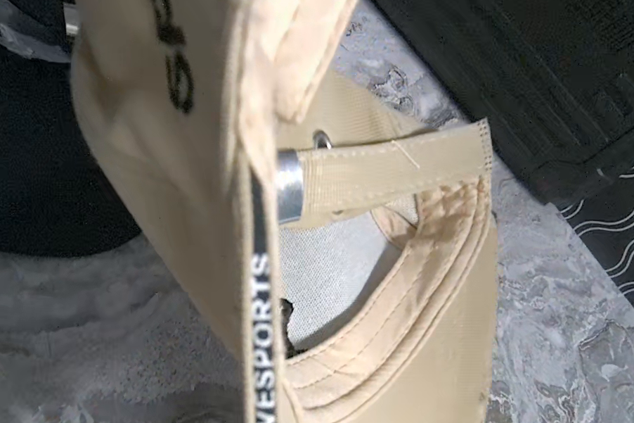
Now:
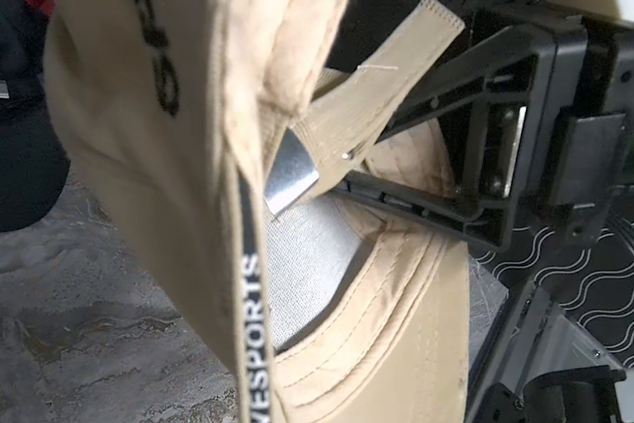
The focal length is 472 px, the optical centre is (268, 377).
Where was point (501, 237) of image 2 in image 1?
moved
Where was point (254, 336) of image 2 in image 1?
moved
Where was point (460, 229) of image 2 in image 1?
moved
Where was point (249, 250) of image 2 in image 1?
moved
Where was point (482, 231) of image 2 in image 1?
moved
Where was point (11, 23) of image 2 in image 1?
out of view
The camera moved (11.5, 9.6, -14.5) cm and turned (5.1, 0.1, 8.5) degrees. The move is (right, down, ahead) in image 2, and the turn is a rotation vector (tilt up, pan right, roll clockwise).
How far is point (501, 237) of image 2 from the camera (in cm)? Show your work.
Same point in image 1: it moved, so can't triangulate
Estimated depth ≈ 19.5 cm
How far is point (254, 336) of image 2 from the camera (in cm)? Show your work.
Same point in image 1: it moved, so can't triangulate
Estimated depth ≈ 6.8 cm
